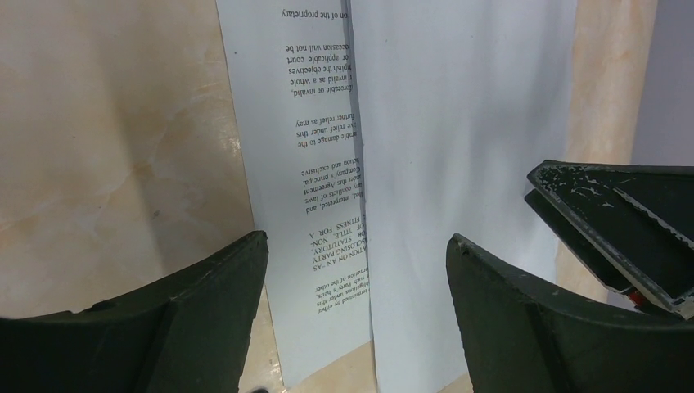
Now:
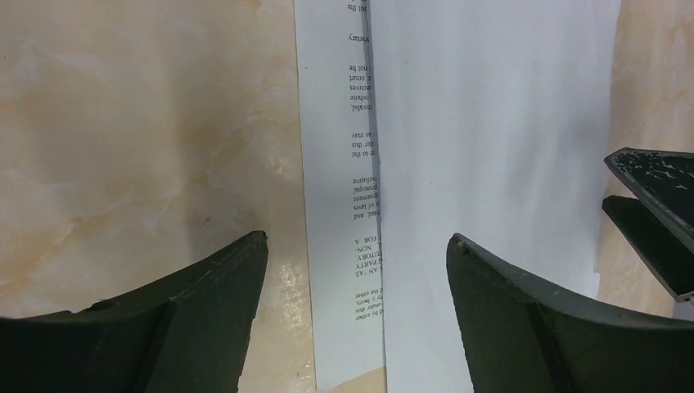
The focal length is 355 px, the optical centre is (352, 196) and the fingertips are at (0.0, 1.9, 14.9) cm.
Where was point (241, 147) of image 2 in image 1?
[187, 131]
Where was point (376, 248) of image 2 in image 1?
[332, 240]
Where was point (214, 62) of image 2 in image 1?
[146, 34]
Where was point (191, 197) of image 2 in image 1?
[133, 191]
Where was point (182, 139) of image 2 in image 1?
[117, 126]
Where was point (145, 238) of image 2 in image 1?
[83, 241]
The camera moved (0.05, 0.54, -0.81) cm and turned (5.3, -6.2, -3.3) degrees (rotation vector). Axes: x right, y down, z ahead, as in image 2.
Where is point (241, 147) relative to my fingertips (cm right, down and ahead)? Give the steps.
Same point in image 1: (187, 131)
Lens distortion: small
With the camera's turn undone = (187, 131) rotated by (-5.3, 6.2, 3.3) degrees = (236, 159)
Parallax in y = 159 - 147 = 12 px
Pixels from centre = 159 - 196 = -37 px
Depth = (focal length * move down - pixels from centre * move ahead) / parallax = (355 * 0.54 - (-37) * (-0.81)) / 12 = (191.7 - 29.97) / 12 = 161.73 / 12 = 13.5 cm
Right of the camera = (x - centre x) * depth / focal length = (241 - 352) * 13.5 / 355 = -4.2 cm
Down from the camera = (y - centre y) * depth / focal length = (147 - 196) * 13.5 / 355 = -1.9 cm
Offset = (right, down, depth) - fingertips = (-4.2, -1.9, 13.5) - (0.0, 1.9, 14.9) = (-4.2, -3.8, -1.4) cm
Is that point where the fingertips would close? no
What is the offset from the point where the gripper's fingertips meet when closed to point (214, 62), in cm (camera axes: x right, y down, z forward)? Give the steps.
Same point in image 1: (146, 34)
Lens distortion: small
With the camera's turn undone = (146, 34) rotated by (-5.3, 6.2, 3.3) degrees = (209, 70)
Parallax in y = 70 - 62 = 8 px, too small to triangulate
Depth: about 13.2 cm
Right of the camera = (x - centre x) * depth / focal length = (214 - 352) * 13.2 / 355 = -5.1 cm
Down from the camera = (y - centre y) * depth / focal length = (62 - 196) * 13.2 / 355 = -5.0 cm
Offset = (right, down, depth) - fingertips = (-5.1, -5.0, 13.2) - (0.0, 1.9, 14.9) = (-5.1, -6.9, -1.7) cm
Is that point where the fingertips would close? no
